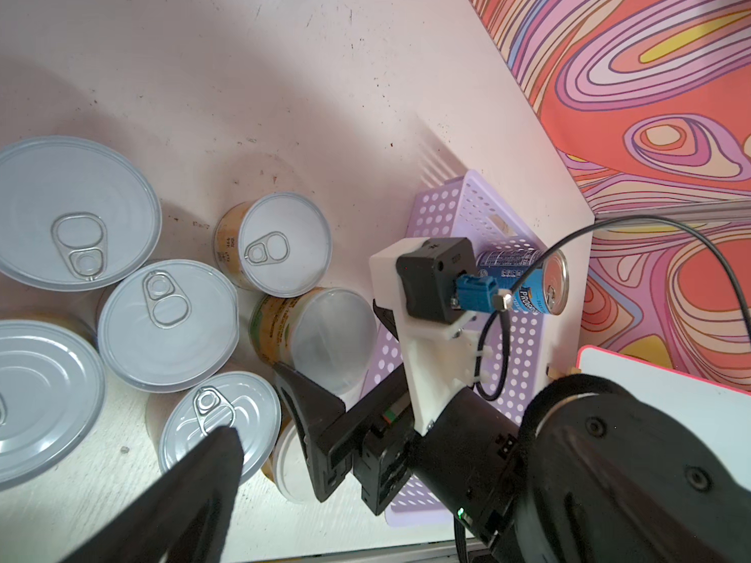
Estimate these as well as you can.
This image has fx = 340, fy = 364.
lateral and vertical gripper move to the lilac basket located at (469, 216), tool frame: 108 millimetres right and 79 millimetres down
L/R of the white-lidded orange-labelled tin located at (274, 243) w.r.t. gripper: left
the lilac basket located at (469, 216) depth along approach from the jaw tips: 375 millimetres
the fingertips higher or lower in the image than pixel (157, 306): lower
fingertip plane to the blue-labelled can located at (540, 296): 312 millimetres
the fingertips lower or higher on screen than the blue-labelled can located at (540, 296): lower
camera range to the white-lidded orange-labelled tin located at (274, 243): 250 millimetres
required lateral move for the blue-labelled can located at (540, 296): right
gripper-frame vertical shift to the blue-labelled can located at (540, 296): 159 millimetres down
